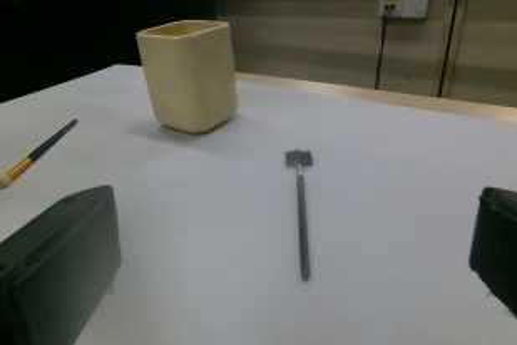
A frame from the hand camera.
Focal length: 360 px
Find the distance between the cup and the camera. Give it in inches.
14.2 inches
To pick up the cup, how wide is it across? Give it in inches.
3.8 inches
